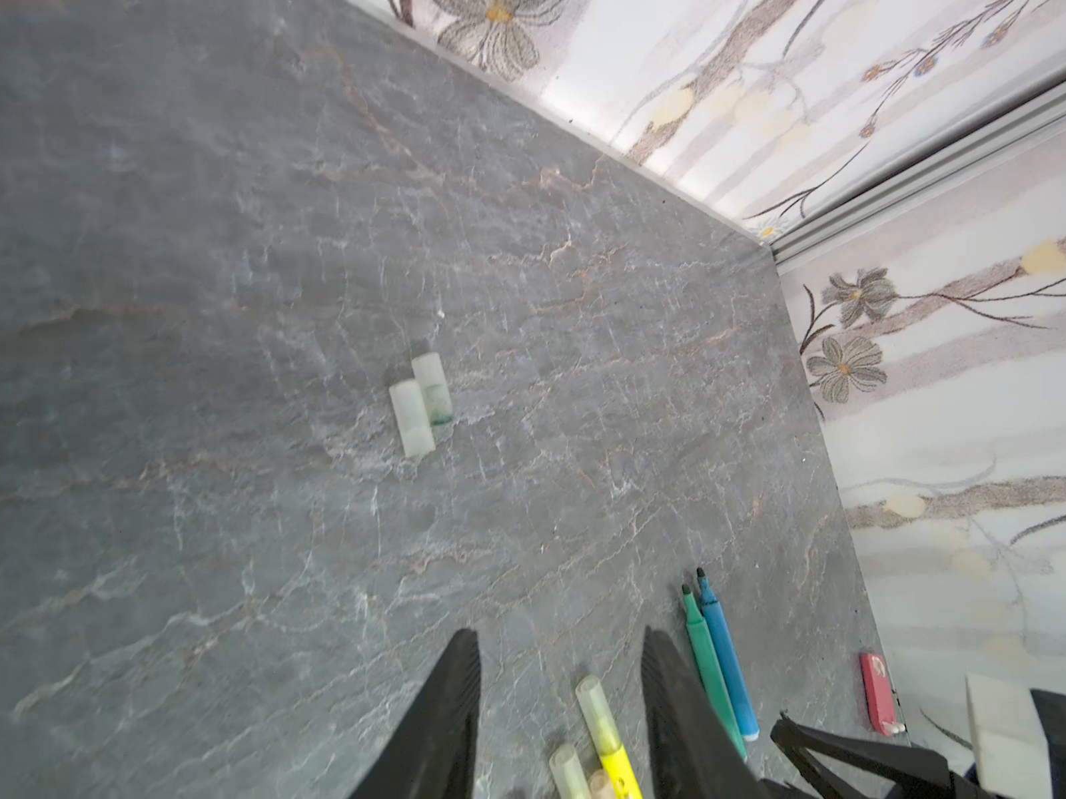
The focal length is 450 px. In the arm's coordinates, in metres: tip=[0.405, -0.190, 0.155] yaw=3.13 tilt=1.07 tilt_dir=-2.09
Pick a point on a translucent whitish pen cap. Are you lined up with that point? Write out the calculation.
Translucent whitish pen cap: at (405, 392)
Spot straight below the gripper: (340, 630)
Error right in the image ≈ 0.009 m
Error up in the image ≈ 0.102 m
Image right, in the arm's axes = (cos(yaw), sin(yaw)) = (cos(3.13), sin(3.13)) = (-1.000, 0.012)
Image up, in the arm's axes = (-sin(yaw), cos(yaw)) = (-0.012, -1.000)
Move = error right × image right + error up × image up = 0.009 × (-1.000, 0.012) + 0.102 × (-0.012, -1.000) = (-0.010, -0.102) m
Goal = tip + move = (0.405, -0.190) + (-0.010, -0.102) = (0.395, -0.292) m
Distance to move = √((-0.010)² + (-0.102)²) = 0.102 m
Lined up (within 0.02 m)? 0.102 ≥ 0.02, so no
